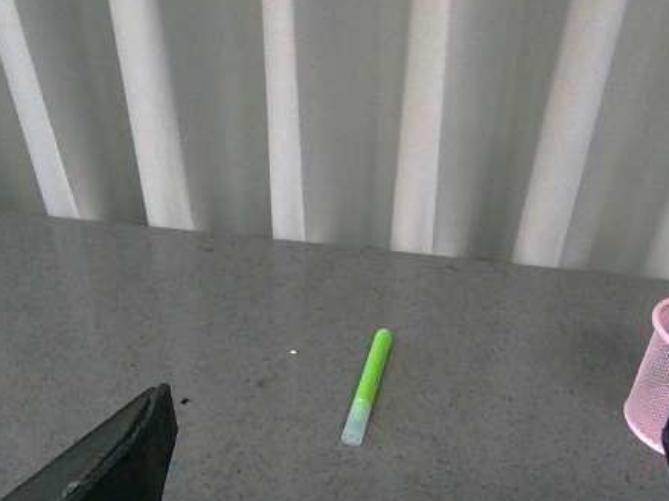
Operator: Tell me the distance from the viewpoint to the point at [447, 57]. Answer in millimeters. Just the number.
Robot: 584
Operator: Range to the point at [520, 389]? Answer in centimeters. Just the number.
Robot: 50.6
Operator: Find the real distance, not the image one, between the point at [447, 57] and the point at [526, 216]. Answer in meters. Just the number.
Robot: 0.208
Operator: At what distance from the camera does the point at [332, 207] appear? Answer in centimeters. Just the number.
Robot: 72.2
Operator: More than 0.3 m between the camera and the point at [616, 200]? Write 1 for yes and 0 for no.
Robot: 1
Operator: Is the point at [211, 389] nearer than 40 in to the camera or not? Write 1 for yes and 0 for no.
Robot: 1
